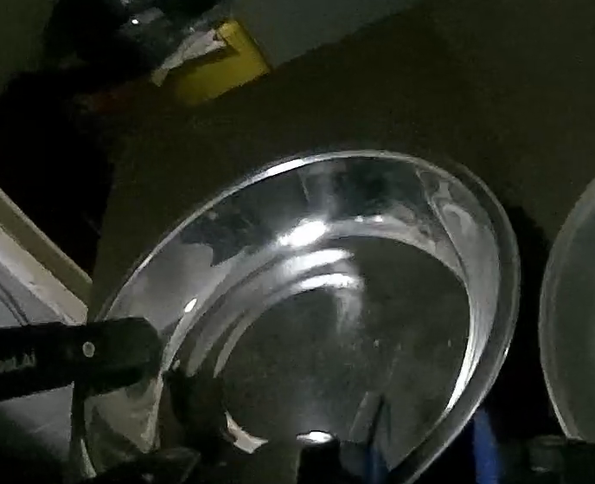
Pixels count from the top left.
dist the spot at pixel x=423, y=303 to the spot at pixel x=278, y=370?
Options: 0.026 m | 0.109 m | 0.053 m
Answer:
0.053 m
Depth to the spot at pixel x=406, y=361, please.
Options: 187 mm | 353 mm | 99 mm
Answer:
187 mm
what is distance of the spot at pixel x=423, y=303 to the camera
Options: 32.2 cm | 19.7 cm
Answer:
19.7 cm
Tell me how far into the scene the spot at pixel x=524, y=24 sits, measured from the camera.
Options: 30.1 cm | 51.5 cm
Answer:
30.1 cm
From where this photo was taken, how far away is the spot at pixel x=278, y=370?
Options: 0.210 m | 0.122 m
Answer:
0.210 m
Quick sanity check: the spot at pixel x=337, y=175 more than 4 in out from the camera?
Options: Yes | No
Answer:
Yes
